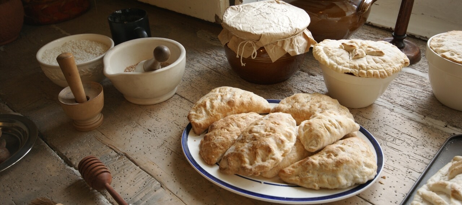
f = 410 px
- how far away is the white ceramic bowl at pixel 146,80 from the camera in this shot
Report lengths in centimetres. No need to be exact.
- 79 cm
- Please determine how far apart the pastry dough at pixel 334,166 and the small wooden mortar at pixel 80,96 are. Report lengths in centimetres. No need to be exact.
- 46 cm
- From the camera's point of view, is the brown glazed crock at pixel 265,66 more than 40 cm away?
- yes
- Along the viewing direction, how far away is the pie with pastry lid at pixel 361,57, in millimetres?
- 766 mm
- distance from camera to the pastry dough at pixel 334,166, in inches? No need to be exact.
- 24 in
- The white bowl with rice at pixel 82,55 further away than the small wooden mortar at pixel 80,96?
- yes
